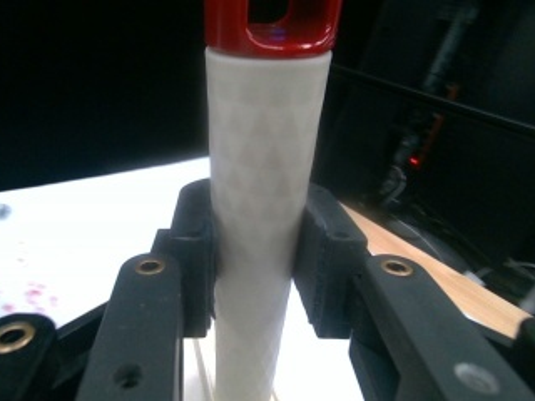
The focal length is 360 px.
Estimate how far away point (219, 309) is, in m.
0.105
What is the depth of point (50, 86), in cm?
81.1
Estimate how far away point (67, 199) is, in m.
0.395
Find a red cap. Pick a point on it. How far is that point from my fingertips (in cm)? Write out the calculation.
Where the fingertips would meet: at (250, 221), depth ~ 11.2 cm
Red cap: at (300, 37), depth ~ 6.7 cm
Ahead = object depth - fingertip depth = 6.7 - 11.2 = -4.5 cm
Right of the fingertips ~ 0.6 cm
Down from the fingertips ~ -3.6 cm
Distance = sqrt(ahead**2 + right**2 + down**2) = sqrt((-4.5)**2 + 0.6**2 + (-3.6)**2) = 5.8 cm
